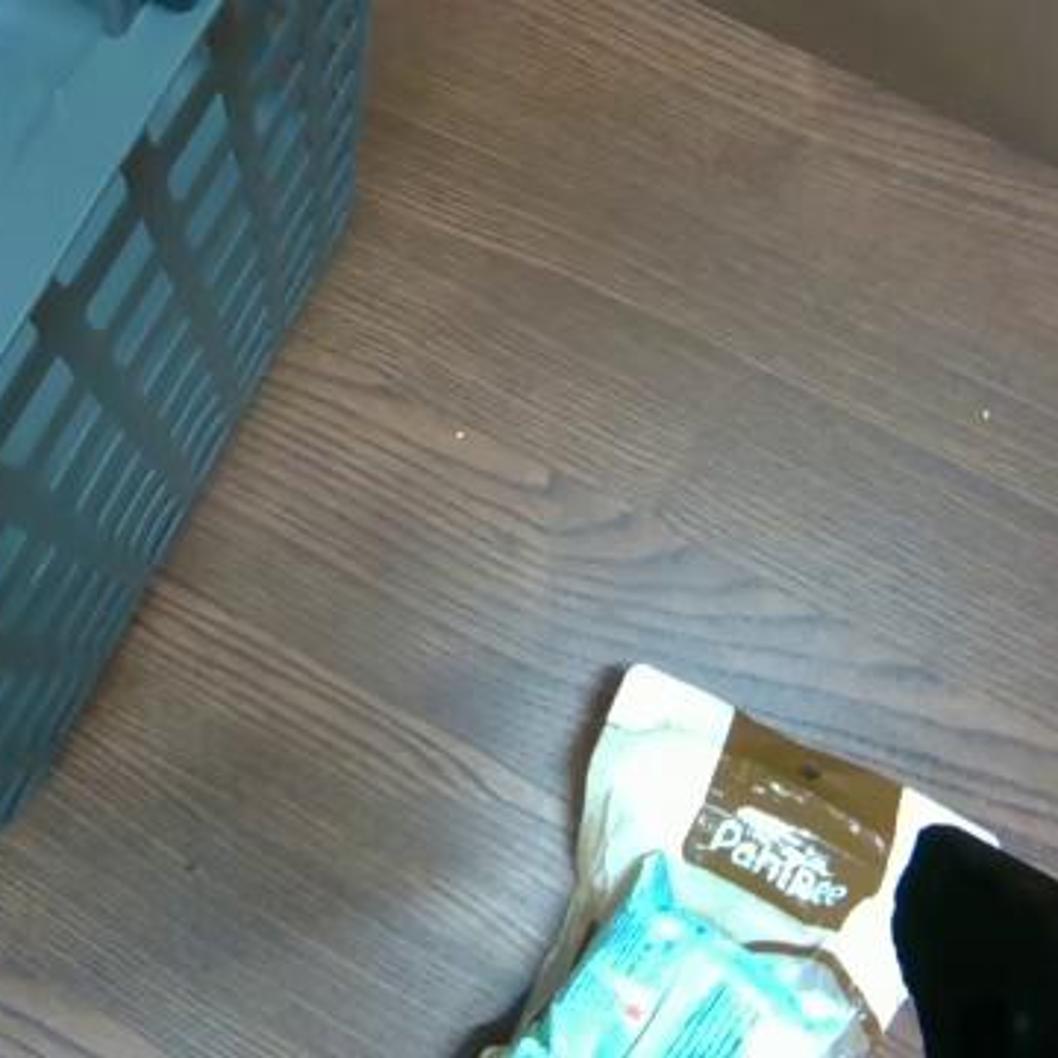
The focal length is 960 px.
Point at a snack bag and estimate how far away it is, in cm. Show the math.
Location: (742, 836)
Edges: (577, 864), (893, 1012)
Apparent size = √((893 − 577)² + (1012 − 864)²) = 349 px
Real size ≈ 12.6 cm
Depth = focal length × real size / apparent size = 960 × 12.6 / 349 = 34.7 cm
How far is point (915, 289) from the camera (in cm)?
44.4
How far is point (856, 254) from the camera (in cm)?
44.7
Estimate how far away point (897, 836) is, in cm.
35.3
